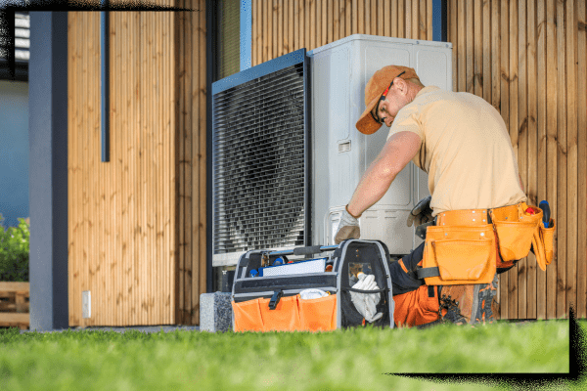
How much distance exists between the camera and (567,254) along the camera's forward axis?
799 centimetres

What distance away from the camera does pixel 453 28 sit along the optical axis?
29.3 ft

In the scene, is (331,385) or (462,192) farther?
(462,192)

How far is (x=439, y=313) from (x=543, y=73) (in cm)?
231

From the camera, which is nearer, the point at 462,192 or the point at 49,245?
the point at 462,192

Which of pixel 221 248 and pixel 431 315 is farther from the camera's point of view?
pixel 221 248

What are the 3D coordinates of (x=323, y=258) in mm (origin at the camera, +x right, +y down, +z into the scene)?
(136, 289, 6480)

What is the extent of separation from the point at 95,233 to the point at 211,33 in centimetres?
228

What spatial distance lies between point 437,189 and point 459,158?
0.61 ft

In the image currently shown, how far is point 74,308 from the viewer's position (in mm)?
13812

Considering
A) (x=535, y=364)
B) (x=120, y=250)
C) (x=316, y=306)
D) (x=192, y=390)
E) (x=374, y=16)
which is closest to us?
(x=192, y=390)

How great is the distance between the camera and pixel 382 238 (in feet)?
26.2

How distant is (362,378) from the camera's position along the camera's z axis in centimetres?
259

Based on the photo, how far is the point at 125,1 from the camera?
42.4ft

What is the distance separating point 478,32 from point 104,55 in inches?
222

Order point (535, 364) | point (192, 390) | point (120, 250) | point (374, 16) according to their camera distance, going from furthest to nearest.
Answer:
point (120, 250) → point (374, 16) → point (535, 364) → point (192, 390)

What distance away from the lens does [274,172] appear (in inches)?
361

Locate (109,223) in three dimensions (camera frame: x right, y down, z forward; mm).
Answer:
(-1742, 263, 13383)

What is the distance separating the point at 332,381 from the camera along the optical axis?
256 cm

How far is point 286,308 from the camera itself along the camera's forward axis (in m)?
6.29

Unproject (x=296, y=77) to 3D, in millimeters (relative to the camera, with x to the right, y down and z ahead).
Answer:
(22, -746, 8969)

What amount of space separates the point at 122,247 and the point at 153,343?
29.4 ft

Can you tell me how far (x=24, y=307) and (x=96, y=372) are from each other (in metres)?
13.0
